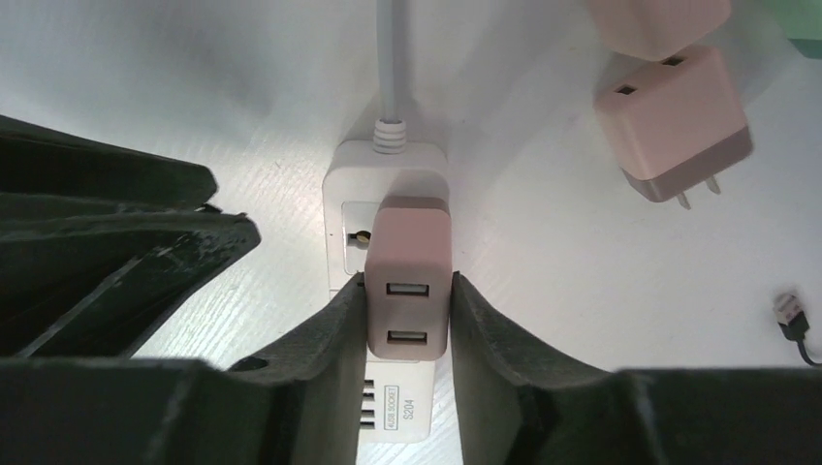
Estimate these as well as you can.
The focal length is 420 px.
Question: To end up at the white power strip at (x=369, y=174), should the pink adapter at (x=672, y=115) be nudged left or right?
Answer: left

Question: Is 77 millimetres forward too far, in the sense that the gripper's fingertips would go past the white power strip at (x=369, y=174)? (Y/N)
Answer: Y

